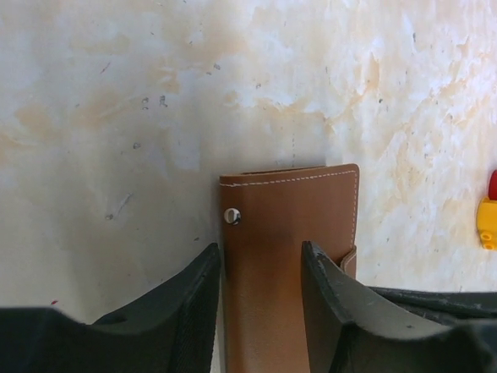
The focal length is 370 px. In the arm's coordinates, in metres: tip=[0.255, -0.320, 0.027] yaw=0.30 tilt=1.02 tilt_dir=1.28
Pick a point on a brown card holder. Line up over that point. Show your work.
Brown card holder: pixel (288, 207)
Spot straight below the gripper: (252, 248)
Offset right in the image ≈ 0.020 m
Offset up in the image ≈ 0.017 m
Image right, in the arm's axes = (cos(yaw), sin(yaw)) = (cos(0.30), sin(0.30)) = (0.955, 0.296)
Image up, in the arm's axes = (-sin(yaw), cos(yaw)) = (-0.296, 0.955)
Move = offset right · image right + offset up · image up = 0.020 · (0.955, 0.296) + 0.017 · (-0.296, 0.955) = (0.014, 0.022) m
New position = tip + move = (0.255, -0.320) + (0.014, 0.022) = (0.269, -0.298) m
Distance to move = √(0.014² + 0.022²) = 0.026 m
Lined up before the move (within 0.02 m)? 0.026 ≥ 0.02, so no
